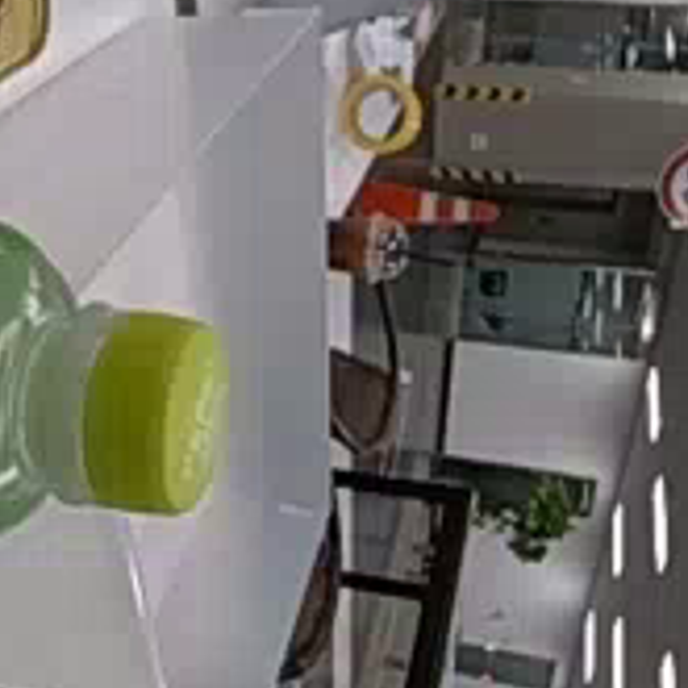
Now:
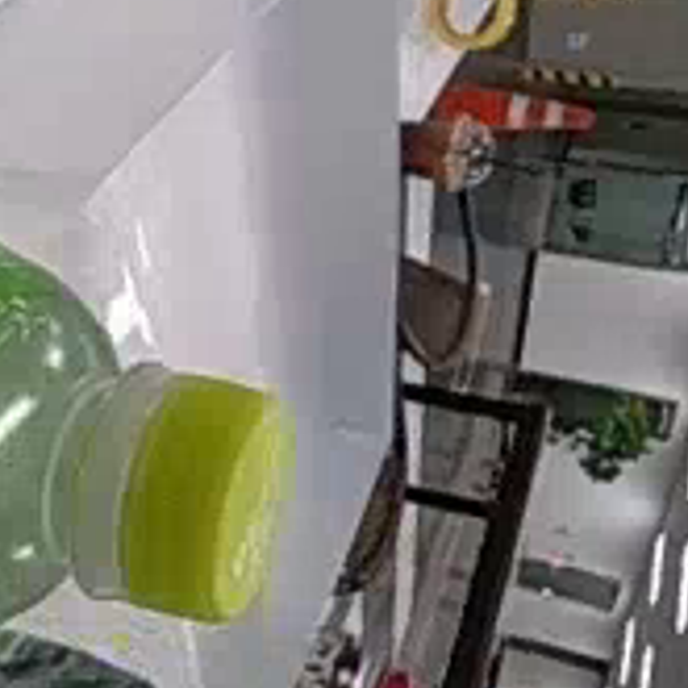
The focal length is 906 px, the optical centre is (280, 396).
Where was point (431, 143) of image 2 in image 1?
[351, 239]
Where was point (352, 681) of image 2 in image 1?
out of view
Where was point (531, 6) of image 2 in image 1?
[435, 110]
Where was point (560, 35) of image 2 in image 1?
[463, 136]
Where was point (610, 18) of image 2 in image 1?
[508, 120]
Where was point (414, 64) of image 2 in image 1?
[332, 167]
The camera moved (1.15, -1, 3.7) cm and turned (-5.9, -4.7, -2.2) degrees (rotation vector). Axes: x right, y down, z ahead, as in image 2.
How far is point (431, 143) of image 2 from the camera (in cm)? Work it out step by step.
In image 1: (351, 239)
Lens distortion: small
With the camera's turn undone = (351, 239) rotated by (5.9, 4.7, 2.2) degrees = (437, 143)
Parallax in x = 437 − 431 = 6 px, too small to triangulate
Estimated depth ≈ 110.0 cm
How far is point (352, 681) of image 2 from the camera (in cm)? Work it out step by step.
In image 1: out of view, so can't triangulate
Estimated depth ≈ 56.2 cm
